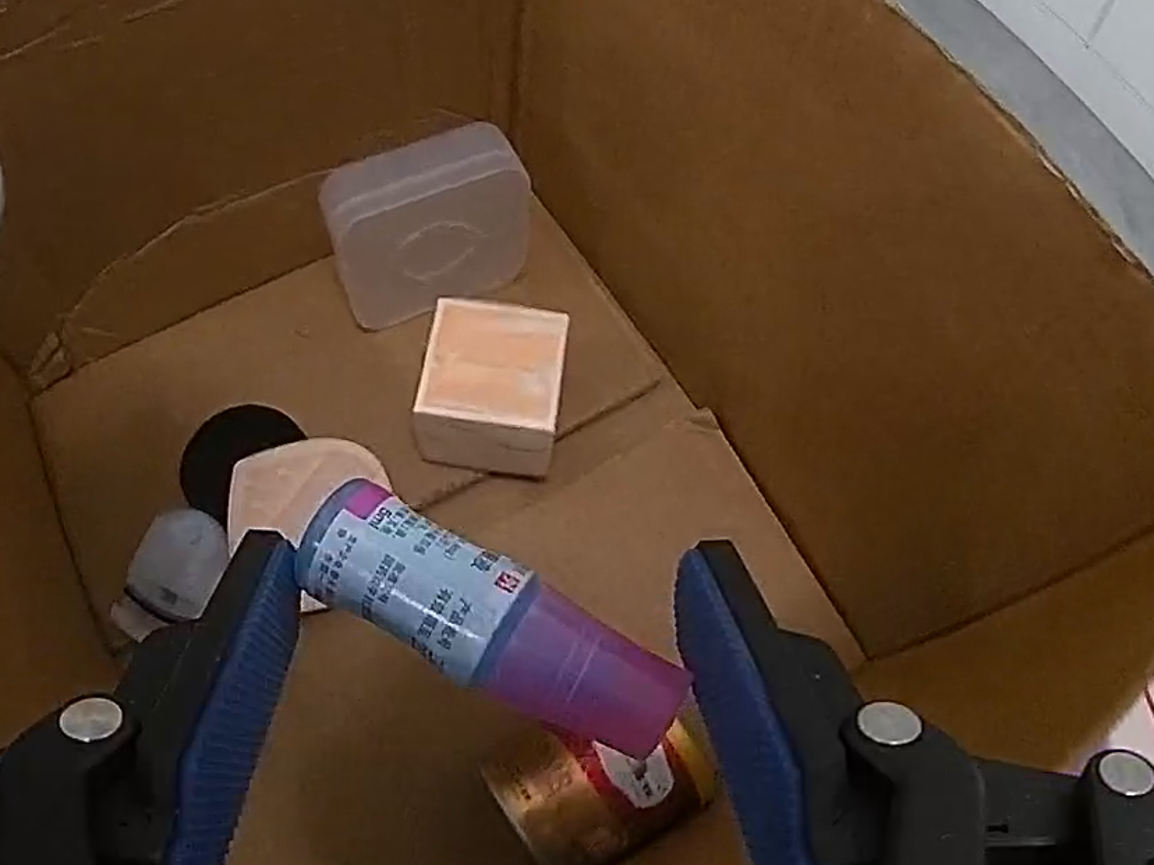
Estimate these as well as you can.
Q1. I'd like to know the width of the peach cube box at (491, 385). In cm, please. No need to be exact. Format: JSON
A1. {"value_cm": 5}

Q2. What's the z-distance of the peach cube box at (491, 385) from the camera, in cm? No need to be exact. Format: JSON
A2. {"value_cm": 31}

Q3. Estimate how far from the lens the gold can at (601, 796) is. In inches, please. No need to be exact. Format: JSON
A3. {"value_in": 9}

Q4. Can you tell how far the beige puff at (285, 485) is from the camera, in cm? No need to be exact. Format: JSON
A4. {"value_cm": 31}

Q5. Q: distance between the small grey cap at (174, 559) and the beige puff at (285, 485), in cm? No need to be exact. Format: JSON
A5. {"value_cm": 5}

